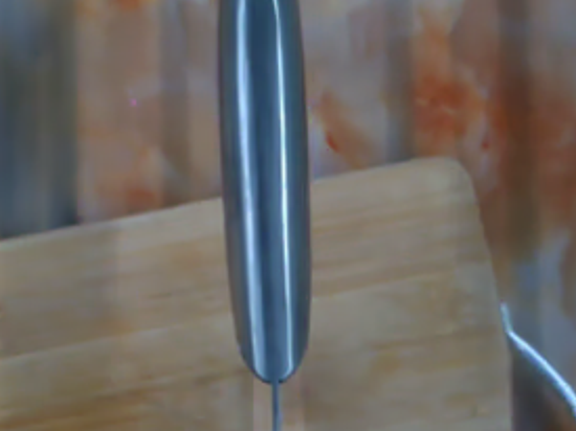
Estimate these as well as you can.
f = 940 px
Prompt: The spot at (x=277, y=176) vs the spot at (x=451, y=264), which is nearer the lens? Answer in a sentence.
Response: Comparing the spot at (x=277, y=176) and the spot at (x=451, y=264), the smaller distance from the camera belongs to the spot at (x=277, y=176).

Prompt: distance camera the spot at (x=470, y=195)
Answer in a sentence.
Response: The distance from the camera to the spot at (x=470, y=195) is 12.3 inches.

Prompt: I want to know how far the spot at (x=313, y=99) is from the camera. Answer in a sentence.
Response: The spot at (x=313, y=99) lies at roughly 13.2 inches from the camera.

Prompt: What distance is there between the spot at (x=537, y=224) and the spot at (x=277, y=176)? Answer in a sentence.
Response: The spot at (x=277, y=176) lies at a distance from the spot at (x=537, y=224) of about 7.3 inches.

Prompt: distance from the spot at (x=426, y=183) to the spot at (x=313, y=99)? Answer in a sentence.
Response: The distance of the spot at (x=426, y=183) from the spot at (x=313, y=99) is about 2.1 inches.

